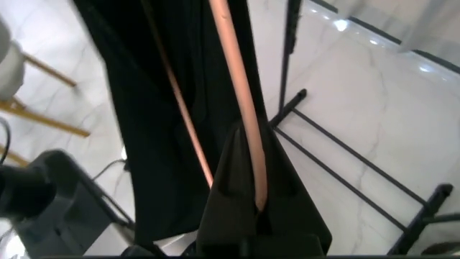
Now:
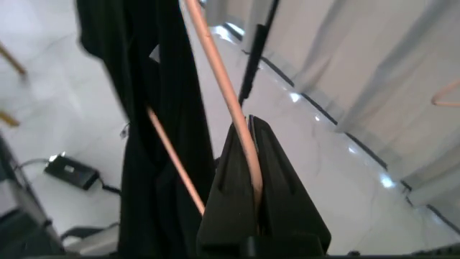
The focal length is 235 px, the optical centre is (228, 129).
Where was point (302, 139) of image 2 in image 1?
[359, 73]
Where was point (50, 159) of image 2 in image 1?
[124, 157]
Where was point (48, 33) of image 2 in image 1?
[77, 38]
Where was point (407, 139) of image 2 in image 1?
out of view
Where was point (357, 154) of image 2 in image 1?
[432, 72]
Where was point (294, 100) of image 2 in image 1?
[340, 28]
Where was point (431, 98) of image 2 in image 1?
out of view
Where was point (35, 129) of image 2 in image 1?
[103, 133]
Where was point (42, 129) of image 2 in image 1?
[108, 133]
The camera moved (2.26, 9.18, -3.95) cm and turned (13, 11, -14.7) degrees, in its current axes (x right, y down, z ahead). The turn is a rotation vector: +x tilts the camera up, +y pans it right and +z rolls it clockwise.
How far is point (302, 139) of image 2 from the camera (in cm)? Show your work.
Match in image 1: (359, 73)
Lens distortion: small
Corrected for the turn = (359, 73) rotated by (-13, -11, 14.7) degrees = (306, 155)
Disparity in y = 155 - 139 = 16 px
Pixels from centre = 155 - 129 = 26 px
Depth = (focal length * move down - pixels from centre * move ahead) / disparity = (235 * 9.18 - 26 * (-3.95)) / 16 = (2157.3 - (-102.7)) / 16 = 2260 / 16 = 141.2 cm
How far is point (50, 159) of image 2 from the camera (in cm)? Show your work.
Match in image 1: (124, 157)
Lens distortion: small
Corrected for the turn = (124, 157) rotated by (-13, -11, 14.7) degrees = (46, 181)
Disparity in y = 181 - 159 = 22 px
Pixels from centre = 181 - 129 = 52 px
Depth = (focal length * move down - pixels from centre * move ahead) / disparity = (235 * 9.18 - 52 * (-3.95)) / 22 = (2157.3 - (-205.4)) / 22 = 2362.7 / 22 = 107.4 cm
